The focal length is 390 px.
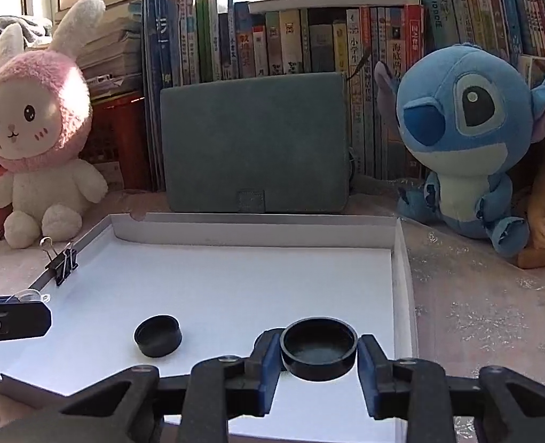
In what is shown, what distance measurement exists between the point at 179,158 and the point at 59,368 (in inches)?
10.80

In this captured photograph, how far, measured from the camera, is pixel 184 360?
10.02 inches

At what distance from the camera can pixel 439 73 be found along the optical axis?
0.305m

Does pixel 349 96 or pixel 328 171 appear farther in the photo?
pixel 349 96

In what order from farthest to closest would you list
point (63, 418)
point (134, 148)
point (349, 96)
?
1. point (134, 148)
2. point (349, 96)
3. point (63, 418)

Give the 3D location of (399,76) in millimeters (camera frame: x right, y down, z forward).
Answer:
(146, -175, 436)

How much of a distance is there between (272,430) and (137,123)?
43.7 cm

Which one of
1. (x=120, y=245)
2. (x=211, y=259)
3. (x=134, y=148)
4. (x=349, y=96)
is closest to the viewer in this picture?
(x=211, y=259)

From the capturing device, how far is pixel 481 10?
0.395 meters

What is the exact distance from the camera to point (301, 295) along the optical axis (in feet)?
1.004

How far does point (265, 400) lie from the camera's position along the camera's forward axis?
93mm

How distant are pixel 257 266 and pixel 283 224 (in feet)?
0.151

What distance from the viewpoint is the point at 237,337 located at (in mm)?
272

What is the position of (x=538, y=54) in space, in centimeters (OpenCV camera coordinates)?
(33.4, -22.5, 39.6)

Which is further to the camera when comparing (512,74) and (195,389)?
(512,74)

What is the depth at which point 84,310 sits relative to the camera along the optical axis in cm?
30.9

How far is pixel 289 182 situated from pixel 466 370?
27.0 centimetres

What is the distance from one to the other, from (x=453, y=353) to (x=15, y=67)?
51.8cm

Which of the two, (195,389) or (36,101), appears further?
(36,101)

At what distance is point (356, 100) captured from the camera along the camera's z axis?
1.530ft

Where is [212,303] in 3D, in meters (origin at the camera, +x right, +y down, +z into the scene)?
(-0.048, 0.064, 0.307)

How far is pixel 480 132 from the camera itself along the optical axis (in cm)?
29.1

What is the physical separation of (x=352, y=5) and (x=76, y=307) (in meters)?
0.430
